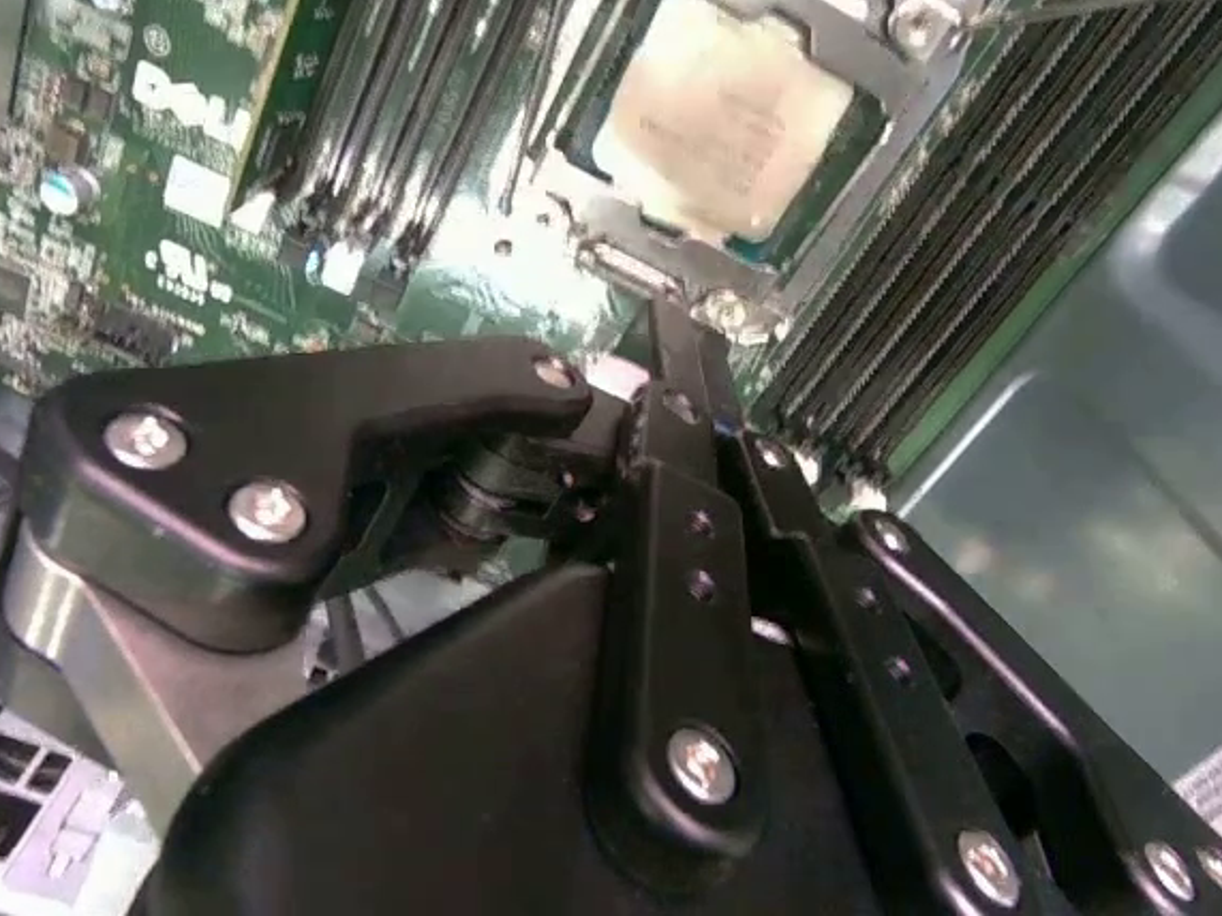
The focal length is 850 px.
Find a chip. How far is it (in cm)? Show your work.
Position in the image: (722, 123)
Opposite edges: (671, 223), (772, 20)
Apparent size = √((772 - 671)² + (223 - 20)²) = 227 px
Real size ≈ 4.5 cm
Depth = focal length · real size / apparent size = 850 · 4.5 / 227 = 16.9 cm
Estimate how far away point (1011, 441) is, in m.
0.20
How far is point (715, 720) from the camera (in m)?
0.07
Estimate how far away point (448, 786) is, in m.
0.06
